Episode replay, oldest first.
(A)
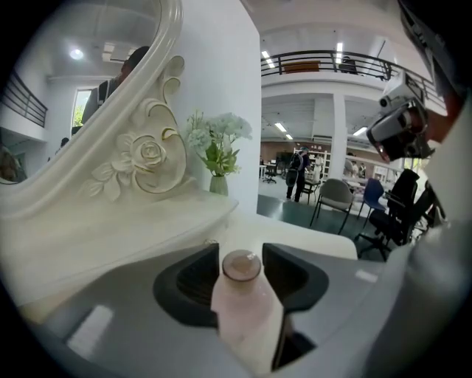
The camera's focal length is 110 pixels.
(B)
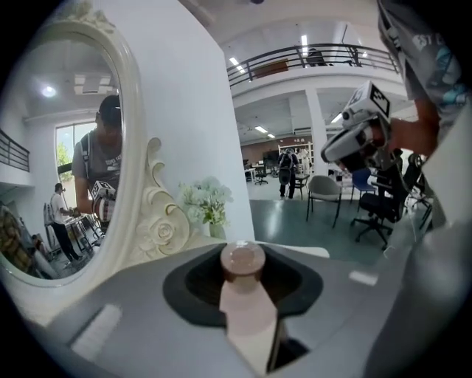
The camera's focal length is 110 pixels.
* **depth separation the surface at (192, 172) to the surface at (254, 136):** 3.898 m.
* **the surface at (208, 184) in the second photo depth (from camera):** 0.300 m.
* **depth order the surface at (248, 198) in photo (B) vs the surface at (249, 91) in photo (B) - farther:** The surface at (249, 91) in photo (B).
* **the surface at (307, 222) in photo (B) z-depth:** 1.609 m.
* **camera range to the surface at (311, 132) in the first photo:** 3.556 m.
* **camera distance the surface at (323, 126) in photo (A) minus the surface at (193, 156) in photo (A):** 2.766 m.
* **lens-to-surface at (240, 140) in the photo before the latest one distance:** 0.479 m.
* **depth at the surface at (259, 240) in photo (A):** 0.251 m.
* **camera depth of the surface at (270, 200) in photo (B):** 2.815 m.
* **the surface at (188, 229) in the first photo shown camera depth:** 0.164 m.
